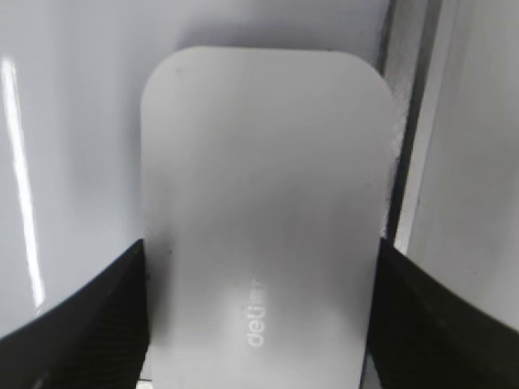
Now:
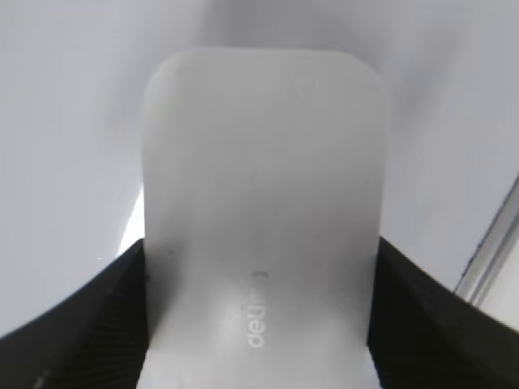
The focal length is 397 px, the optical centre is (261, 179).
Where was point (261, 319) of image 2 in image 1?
moved
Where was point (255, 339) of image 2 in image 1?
moved
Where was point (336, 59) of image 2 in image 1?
moved
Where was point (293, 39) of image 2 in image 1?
out of view
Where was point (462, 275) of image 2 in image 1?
out of view
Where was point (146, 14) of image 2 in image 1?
out of view
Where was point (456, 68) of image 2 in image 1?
out of view
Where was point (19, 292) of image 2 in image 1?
out of view
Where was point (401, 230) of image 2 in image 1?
out of view
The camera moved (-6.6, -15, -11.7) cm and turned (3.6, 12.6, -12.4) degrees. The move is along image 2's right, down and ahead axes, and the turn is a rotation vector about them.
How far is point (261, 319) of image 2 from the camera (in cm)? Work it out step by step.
Match in image 1: it moved, so can't triangulate
Depth by eye ≈ 11.4 cm
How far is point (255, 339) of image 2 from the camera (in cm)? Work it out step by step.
Match in image 1: it moved, so can't triangulate
Depth by eye ≈ 11.4 cm
